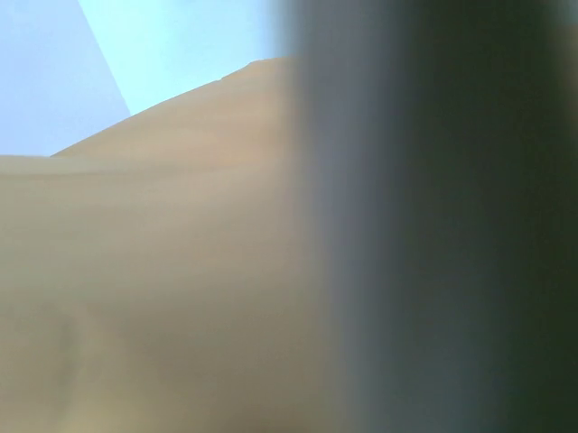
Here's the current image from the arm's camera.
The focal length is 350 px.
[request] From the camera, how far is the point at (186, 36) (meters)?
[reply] 0.435 m.
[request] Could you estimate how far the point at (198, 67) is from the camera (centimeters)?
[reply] 44.7 cm.
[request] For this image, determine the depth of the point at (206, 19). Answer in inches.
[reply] 15.7 in.
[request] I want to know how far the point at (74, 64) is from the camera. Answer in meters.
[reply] 0.581 m.
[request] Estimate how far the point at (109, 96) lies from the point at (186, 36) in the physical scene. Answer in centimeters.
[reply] 26.1 cm.
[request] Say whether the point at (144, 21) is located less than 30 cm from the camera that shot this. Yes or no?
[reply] No.
